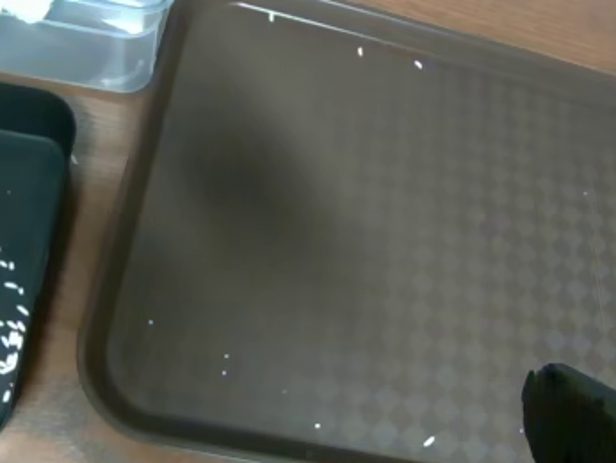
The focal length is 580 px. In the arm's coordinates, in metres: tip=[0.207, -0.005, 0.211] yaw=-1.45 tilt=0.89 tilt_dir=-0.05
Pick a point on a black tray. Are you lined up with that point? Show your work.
Black tray: at (424, 212)
Where the gripper would land if lowered straight down: (160, 429)
Error right in the image ≈ 0.159 m
Error up in the image ≈ 0.130 m
Image right, in the arm's axes = (cos(yaw), sin(yaw)) = (cos(-1.45), sin(-1.45)) = (0.121, -0.993)
Image up, in the arm's axes = (-sin(yaw), cos(yaw)) = (0.993, 0.121)
Move = error right × image right + error up × image up = 0.159 × (0.121, -0.993) + 0.130 × (0.993, 0.121) = (0.148, -0.142) m
New position = tip + move = (0.207, -0.005) + (0.148, -0.142) = (0.355, -0.147) m
Length of the move = √(0.148² + (-0.142)²) = 0.205 m
Lined up (within 0.02 m)? 0.205 ≥ 0.02, so no
